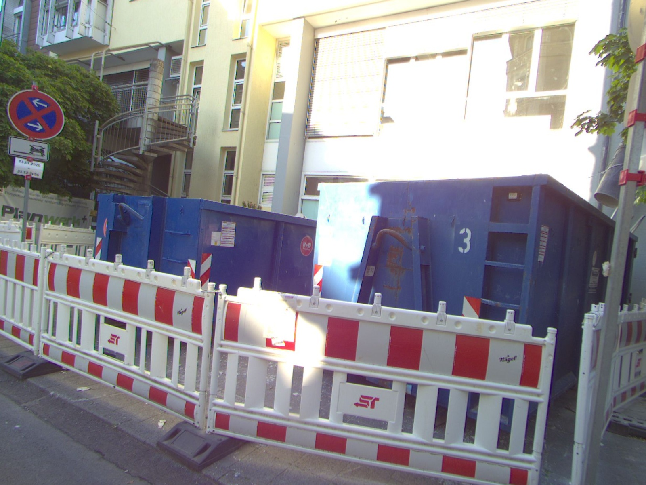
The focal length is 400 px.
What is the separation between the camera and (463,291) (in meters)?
3.32

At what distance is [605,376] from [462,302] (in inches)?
168

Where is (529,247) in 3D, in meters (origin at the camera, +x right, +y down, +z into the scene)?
(1.63, 0.04, 3.11)

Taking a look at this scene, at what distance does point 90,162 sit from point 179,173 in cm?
277

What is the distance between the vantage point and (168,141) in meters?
10.6

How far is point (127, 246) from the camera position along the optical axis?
5360 millimetres

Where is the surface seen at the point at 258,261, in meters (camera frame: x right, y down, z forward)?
(-0.85, 0.25, 5.28)

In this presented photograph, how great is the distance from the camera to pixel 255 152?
12.8 m

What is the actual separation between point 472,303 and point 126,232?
14.6ft

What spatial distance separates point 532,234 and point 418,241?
900 millimetres

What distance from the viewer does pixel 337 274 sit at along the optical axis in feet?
14.2

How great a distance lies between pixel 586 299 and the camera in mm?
4332

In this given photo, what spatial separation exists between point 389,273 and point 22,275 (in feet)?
12.0

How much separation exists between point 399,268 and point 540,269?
1195mm

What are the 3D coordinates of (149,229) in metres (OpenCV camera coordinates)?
(-2.04, -0.15, 4.74)

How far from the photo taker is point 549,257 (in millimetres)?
3386

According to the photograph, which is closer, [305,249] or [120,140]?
[305,249]

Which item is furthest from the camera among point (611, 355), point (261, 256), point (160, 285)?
point (611, 355)

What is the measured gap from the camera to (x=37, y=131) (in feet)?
17.3

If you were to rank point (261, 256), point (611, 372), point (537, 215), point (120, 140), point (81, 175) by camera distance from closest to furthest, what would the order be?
1. point (537, 215)
2. point (261, 256)
3. point (611, 372)
4. point (81, 175)
5. point (120, 140)

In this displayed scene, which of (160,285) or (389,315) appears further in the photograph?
(160,285)

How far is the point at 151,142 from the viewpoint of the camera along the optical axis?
1102 cm

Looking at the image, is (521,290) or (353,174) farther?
(353,174)
